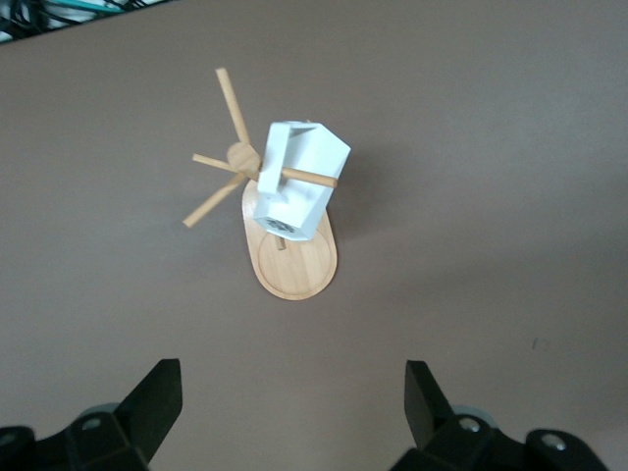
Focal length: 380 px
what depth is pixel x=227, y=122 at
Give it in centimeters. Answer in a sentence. The distance between the lens and pixel x=227, y=122 is 61.9cm.
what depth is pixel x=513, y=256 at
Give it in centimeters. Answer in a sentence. The distance between the lens and pixel x=513, y=256 is 62.3cm.
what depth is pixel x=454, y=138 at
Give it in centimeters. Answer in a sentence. The distance between the lens and pixel x=454, y=138 is 61.5cm.
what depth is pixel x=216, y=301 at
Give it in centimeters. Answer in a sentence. The distance between the lens and pixel x=216, y=301 is 63.3cm.
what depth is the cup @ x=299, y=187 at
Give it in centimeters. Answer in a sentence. The distance between the lens and the cup @ x=299, y=187 is 36.7cm.
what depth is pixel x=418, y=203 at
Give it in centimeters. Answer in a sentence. The distance between the lens and pixel x=418, y=203 is 62.2cm.
